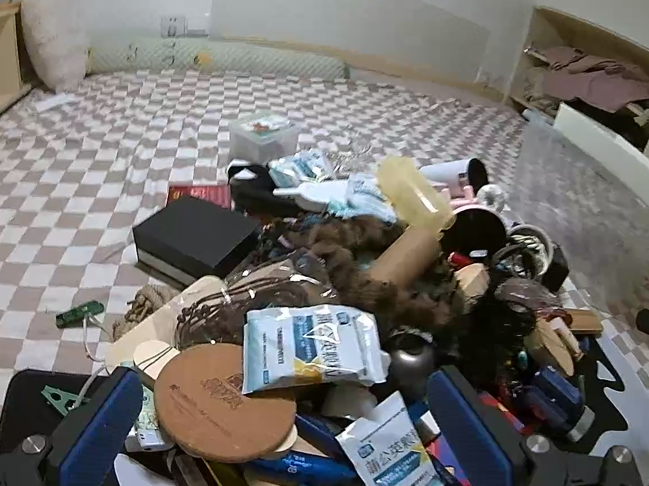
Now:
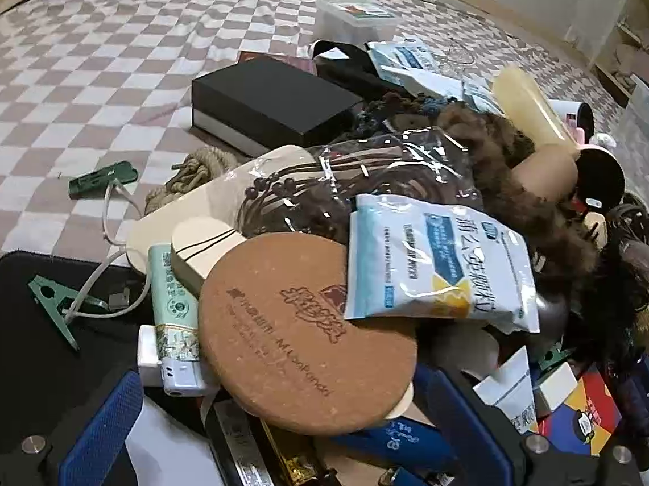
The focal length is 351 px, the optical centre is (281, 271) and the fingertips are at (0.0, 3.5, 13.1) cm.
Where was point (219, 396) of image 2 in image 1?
[177, 451]
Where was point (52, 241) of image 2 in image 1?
[51, 360]
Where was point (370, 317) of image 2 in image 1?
[256, 391]
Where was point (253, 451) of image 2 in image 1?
[203, 483]
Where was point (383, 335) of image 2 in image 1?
[268, 400]
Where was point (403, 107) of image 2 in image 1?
[288, 228]
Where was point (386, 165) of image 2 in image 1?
[265, 286]
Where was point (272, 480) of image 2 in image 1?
out of view
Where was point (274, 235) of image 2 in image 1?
[196, 347]
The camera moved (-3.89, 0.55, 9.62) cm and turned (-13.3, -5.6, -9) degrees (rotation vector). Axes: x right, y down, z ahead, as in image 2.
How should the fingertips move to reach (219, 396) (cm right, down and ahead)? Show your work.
In image 1: (177, 451)
Lens distortion: too large to triangulate
Estimated depth ≈ 15.8 cm
Right of the camera ≈ -3.0 cm
Down from the camera ≈ 6.0 cm
Offset = (right, down, depth) − fingertips = (-3.0, 6.0, 15.8) − (0.0, 3.5, 13.1) = (-3.0, 2.5, 2.7) cm
Would closing now pinch that exact spot? no
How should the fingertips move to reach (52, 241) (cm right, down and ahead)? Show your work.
In image 1: (51, 360)
Lens distortion: too large to triangulate
Estimated depth ≈ 19.2 cm
Right of the camera ≈ -14.9 cm
Down from the camera ≈ -1.9 cm
Offset = (right, down, depth) − fingertips = (-14.9, -1.9, 19.2) − (0.0, 3.5, 13.1) = (-14.9, -5.4, 6.1) cm
Would closing now pinch that exact spot? no
